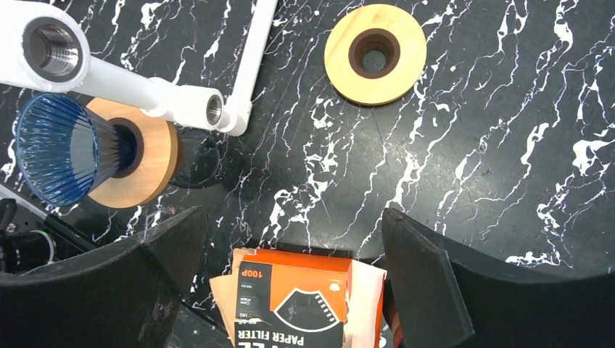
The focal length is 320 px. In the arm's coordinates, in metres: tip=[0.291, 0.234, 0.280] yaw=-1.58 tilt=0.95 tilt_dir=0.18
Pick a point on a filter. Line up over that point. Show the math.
Filter: at (75, 148)
Where the gripper would land: (349, 201)
Gap right in the image ≈ -0.249 m
Gap up in the image ≈ 0.055 m
Image right, in the arm's axes = (cos(yaw), sin(yaw)) = (cos(-1.58), sin(-1.58)) = (-0.009, -1.000)
Image up, in the arm's axes = (-sin(yaw), cos(yaw)) = (1.000, -0.009)
Move = gap right × image right + gap up × image up = -0.249 × (-0.009, -1.000) + 0.055 × (1.000, -0.009) = (0.057, 0.249) m
Goal = tip + move = (0.291, 0.234) + (0.057, 0.249) = (0.348, 0.483) m
Distance to move = √(0.057² + 0.249²) = 0.255 m
Lined up to begin with (within 0.02 m)? 0.255 ≥ 0.02, so no
